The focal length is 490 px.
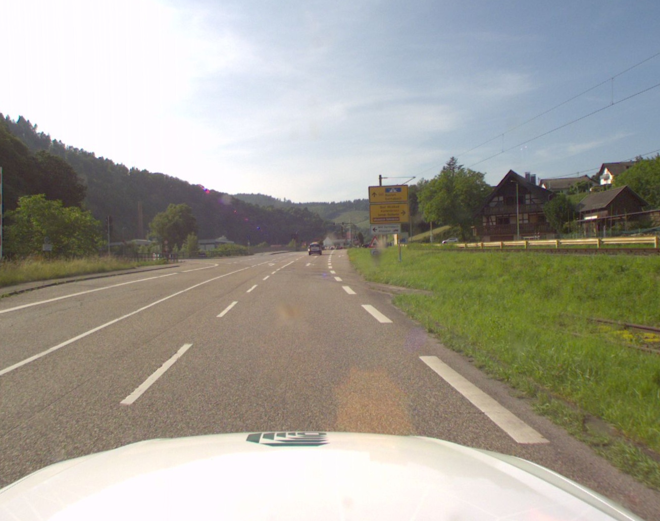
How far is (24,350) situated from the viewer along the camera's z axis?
6545mm

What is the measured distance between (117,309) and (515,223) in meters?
58.1

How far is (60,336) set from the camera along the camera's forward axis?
7532 mm

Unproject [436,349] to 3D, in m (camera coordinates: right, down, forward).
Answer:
(1.45, 1.22, 7.10)

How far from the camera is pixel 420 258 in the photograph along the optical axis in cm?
2491

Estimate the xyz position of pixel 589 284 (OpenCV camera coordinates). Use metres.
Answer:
(6.19, 0.56, 12.66)

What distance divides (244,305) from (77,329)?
4.26 meters

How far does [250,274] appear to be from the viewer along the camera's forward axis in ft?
78.9

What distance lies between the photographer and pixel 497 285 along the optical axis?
14415 millimetres

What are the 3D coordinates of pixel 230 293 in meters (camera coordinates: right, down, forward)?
(-3.10, 0.98, 14.71)

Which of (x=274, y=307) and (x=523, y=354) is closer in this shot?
(x=523, y=354)

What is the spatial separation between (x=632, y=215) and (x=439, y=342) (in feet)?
181

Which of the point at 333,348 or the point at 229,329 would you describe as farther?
the point at 229,329

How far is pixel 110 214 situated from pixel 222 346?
27101mm

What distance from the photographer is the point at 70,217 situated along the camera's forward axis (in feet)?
126

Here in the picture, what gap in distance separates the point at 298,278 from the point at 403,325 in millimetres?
12445

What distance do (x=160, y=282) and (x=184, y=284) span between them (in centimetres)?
136

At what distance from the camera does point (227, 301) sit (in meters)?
12.5

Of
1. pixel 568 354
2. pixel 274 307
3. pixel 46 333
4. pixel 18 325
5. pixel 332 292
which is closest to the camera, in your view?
pixel 568 354

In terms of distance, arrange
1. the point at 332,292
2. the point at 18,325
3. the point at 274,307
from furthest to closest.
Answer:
the point at 332,292 → the point at 274,307 → the point at 18,325

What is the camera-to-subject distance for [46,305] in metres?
11.5

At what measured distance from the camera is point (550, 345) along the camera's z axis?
20.8ft
